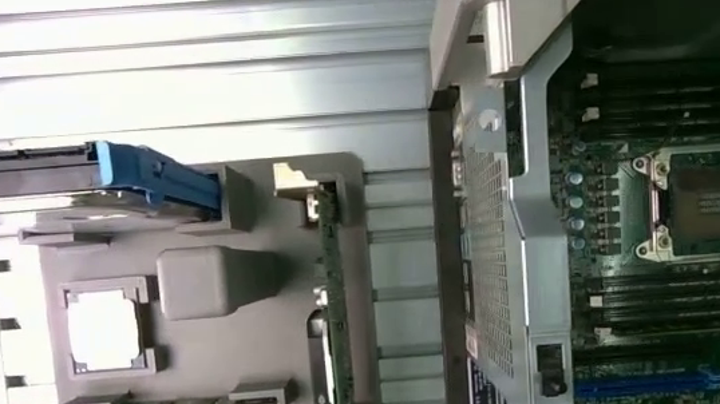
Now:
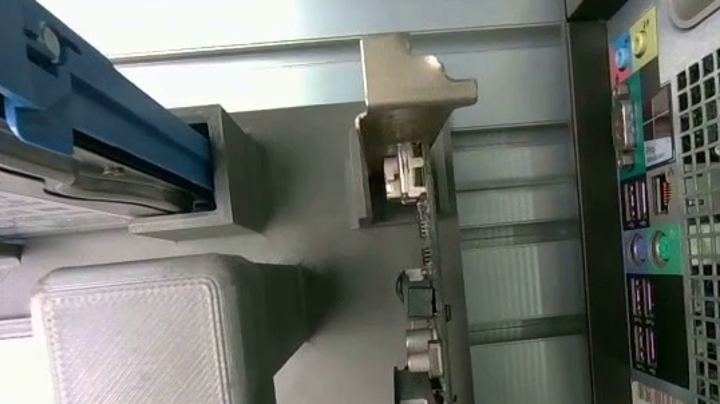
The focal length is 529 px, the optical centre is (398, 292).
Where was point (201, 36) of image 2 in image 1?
[215, 113]
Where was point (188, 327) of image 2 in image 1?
[208, 269]
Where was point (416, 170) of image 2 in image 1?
[315, 206]
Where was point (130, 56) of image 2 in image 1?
[173, 125]
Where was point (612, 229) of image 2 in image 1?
[453, 233]
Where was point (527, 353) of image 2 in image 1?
[408, 307]
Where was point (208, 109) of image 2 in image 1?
[218, 165]
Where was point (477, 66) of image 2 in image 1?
[379, 133]
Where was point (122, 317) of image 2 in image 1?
[187, 265]
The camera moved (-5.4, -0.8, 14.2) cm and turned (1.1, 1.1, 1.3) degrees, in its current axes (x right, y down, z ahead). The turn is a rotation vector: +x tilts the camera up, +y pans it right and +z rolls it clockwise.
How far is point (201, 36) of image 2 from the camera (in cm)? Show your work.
Same point in image 1: (215, 113)
Lens distortion: small
With the camera's turn undone = (215, 113) rotated by (-1.1, -1.1, -1.3) degrees = (201, 127)
Disparity in y = 127 - 36 = 91 px
Pixels from centre = 127 - 292 = -165 px
Depth = (focal length * move down - pixels from centre * move ahead) / disparity = (529 * (-0.8) - (-165) * 14.2) / 91 = (-423.2 - (-2343)) / 91 = 1919.8 / 91 = 21.1 cm
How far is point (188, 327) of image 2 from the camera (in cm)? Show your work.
Same point in image 1: (208, 269)
Lens distortion: small
With the camera's turn undone = (208, 269) rotated by (-1.1, -1.1, -1.3) degrees = (196, 283)
Disparity in y = 283 - 327 = -44 px
Pixels from centre = 283 - 292 = -9 px
Depth = (focal length * move down - pixels from centre * move ahead) / disparity = (529 * (-0.8) - (-9) * 14.2) / (-44) = (-423.2 - (-127.8)) / (-44) = -295.4 / (-44) = 6.7 cm
